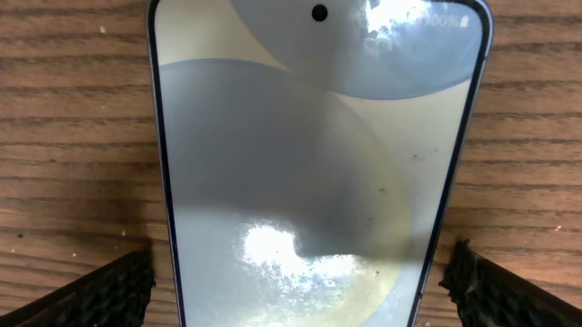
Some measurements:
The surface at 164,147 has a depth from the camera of 81 mm.
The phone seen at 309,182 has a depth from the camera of 82 mm.
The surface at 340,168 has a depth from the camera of 80 mm.
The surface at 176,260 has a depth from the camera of 94 mm.
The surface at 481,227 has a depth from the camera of 91 mm.
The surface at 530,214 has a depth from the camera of 90 mm.
